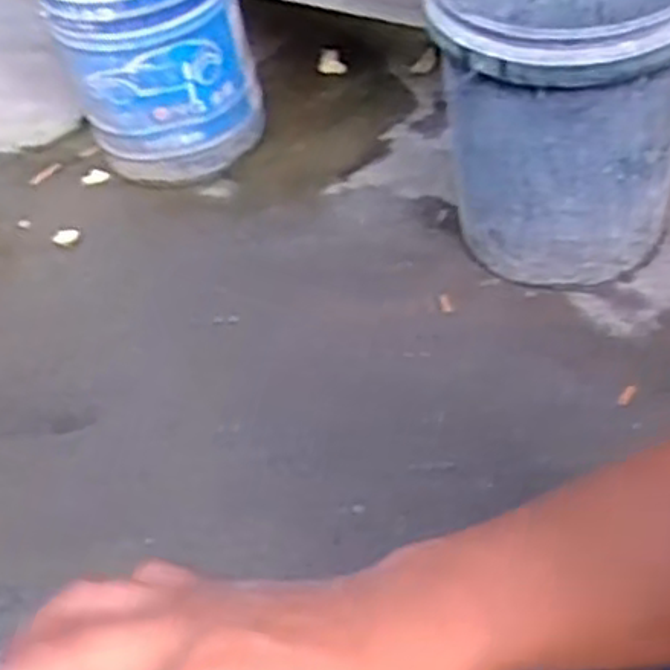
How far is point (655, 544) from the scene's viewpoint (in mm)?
342

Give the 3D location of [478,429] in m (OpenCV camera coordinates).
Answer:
(0.163, 0.108, 1.072)

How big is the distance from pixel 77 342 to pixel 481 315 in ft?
1.76

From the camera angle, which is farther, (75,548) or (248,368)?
(248,368)

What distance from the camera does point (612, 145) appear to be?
41.29 inches

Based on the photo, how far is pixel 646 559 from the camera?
340mm

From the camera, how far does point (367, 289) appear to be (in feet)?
4.35

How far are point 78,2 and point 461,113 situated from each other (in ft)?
1.78

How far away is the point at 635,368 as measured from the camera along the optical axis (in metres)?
1.12

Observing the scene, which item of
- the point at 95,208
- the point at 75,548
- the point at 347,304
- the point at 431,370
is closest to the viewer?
the point at 75,548

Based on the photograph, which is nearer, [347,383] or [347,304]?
[347,383]

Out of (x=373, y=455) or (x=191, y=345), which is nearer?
(x=373, y=455)

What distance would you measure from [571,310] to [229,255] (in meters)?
0.50

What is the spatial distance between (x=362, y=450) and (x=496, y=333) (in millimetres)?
238

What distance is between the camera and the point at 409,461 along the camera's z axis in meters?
1.06

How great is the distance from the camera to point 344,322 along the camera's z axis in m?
1.28

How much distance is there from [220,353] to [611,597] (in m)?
0.93

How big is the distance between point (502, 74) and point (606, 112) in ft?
0.40

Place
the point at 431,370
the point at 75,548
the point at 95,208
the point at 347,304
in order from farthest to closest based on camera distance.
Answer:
the point at 95,208
the point at 347,304
the point at 431,370
the point at 75,548

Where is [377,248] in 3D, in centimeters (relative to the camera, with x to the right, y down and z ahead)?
(6.2, -12.5, 136.9)

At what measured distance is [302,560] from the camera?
104.9cm

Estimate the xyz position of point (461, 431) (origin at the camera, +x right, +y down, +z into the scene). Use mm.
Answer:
(144, 109, 1072)

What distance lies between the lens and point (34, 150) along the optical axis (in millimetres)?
1645
